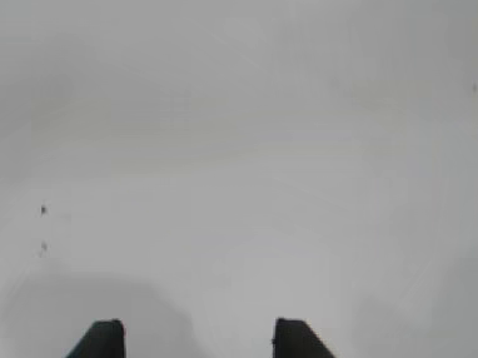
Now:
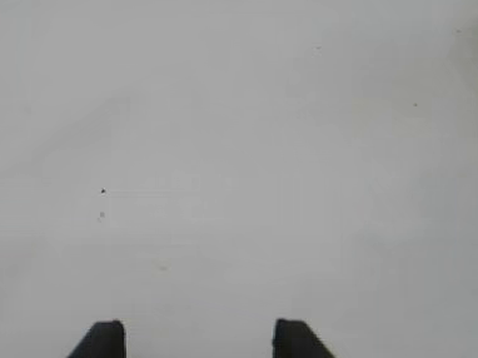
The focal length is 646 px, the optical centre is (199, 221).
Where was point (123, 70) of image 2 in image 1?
out of view
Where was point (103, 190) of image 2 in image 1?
[45, 212]
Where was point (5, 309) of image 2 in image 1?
out of view
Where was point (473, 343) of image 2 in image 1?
out of view
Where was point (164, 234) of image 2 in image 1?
[124, 286]
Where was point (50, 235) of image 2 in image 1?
out of view
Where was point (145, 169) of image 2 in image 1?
[99, 179]
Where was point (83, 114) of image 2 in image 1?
[10, 78]
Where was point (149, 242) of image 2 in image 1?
[105, 297]
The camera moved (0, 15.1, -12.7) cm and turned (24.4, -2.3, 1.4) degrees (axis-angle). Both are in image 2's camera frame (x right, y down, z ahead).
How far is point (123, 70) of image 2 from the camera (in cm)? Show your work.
Match in image 1: out of view, so can't triangulate
Depth by eye ~ 49.1 cm
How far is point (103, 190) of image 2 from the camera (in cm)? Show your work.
Match in image 1: (45, 212)
Lens distortion: small
With the camera's turn undone = (45, 212) rotated by (-24.4, 2.3, -1.4) degrees = (63, 506)
Shift in y = 506 - 190 = 316 px
Pixels from centre = 506 - 221 = 285 px
Depth = (focal length * move down - pixels from centre * move ahead) / shift = (646 * 15.1 - 285 * (-12.7)) / 316 = (9754.6 - (-3619.5)) / 316 = 13374.1 / 316 = 42.3 cm
